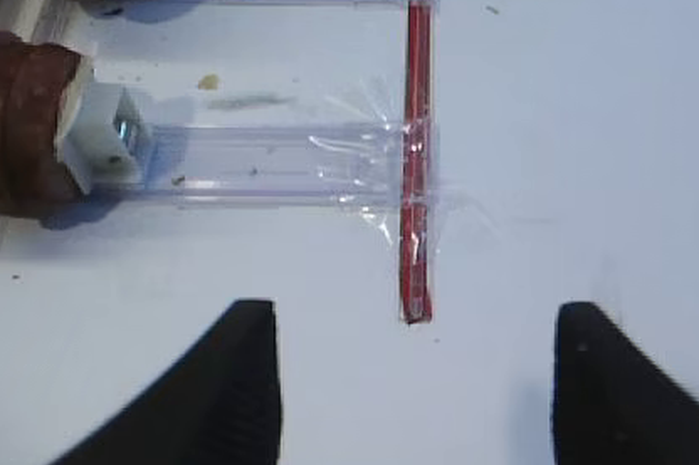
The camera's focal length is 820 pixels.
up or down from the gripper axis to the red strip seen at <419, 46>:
Down.
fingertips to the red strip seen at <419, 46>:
25.5 cm.
